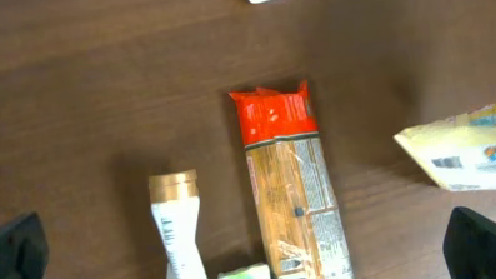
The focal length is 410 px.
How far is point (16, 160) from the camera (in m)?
0.424
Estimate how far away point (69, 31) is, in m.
0.473
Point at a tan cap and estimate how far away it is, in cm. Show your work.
Location: (174, 187)
Opposite edges: (150, 190), (196, 182)
Span in the image = √((196 - 150)² + (190 - 182)²) = 47 px
Real span ≈ 4.4 cm
Depth = focal length · real span / span in the image = 410 · 4.4 / 47 = 38.4 cm
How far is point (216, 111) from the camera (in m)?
0.472
